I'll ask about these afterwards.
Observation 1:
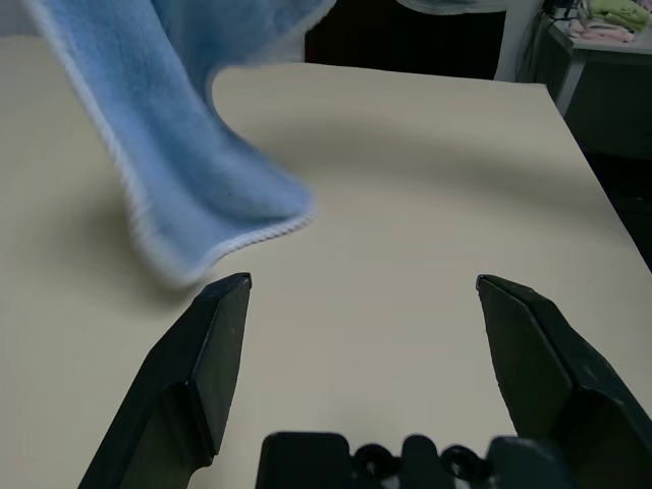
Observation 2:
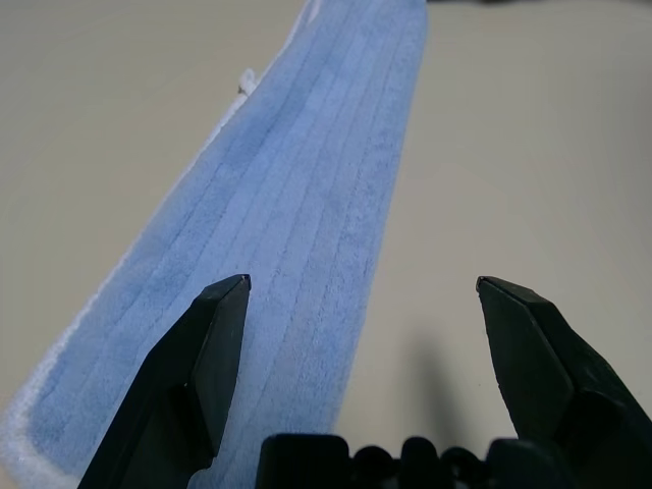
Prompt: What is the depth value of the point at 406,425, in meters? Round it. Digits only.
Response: 0.15

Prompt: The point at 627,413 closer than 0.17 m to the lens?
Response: Yes

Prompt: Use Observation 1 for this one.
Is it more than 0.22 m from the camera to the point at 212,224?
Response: Yes

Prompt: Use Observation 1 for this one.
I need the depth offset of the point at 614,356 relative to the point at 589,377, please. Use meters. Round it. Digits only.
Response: 0.19

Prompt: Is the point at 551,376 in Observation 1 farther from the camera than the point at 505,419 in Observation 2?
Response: No

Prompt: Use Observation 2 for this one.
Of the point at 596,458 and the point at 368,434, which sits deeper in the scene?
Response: point at 368,434

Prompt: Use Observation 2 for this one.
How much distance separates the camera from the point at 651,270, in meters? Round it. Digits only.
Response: 0.18

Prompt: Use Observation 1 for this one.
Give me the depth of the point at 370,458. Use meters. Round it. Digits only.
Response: 0.06

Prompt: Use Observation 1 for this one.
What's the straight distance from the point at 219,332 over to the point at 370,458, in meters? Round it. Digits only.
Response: 0.05

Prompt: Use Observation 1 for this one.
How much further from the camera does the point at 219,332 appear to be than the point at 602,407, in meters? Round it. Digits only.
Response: 0.02

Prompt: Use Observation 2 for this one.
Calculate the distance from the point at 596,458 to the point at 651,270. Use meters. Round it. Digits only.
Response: 0.15

